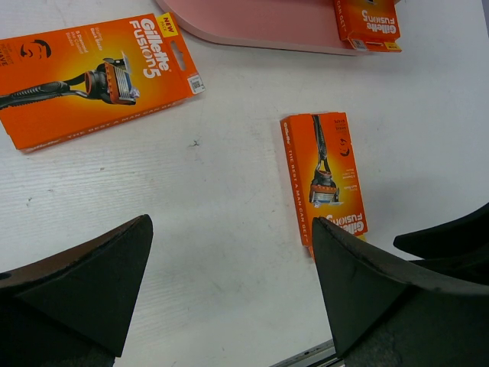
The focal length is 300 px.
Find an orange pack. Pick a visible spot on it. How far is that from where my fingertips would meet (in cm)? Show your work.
Where the fingertips would meet: at (232, 221), depth ≈ 14.9 cm
Orange pack: at (75, 82), depth ≈ 29.7 cm
Forward = object depth - fingertip depth = 29.7 - 14.9 = 14.8 cm
Right of the fingertips ≈ -16.2 cm
Down from the fingertips ≈ -12.1 cm
Straight-line distance = sqrt(forward^2 + right^2 + down^2) = sqrt(14.8^2 + (-16.2)^2 + (-12.1)^2) = 25.1 cm
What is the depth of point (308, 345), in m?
0.402
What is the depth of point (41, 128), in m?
0.282
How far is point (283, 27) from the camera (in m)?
0.399
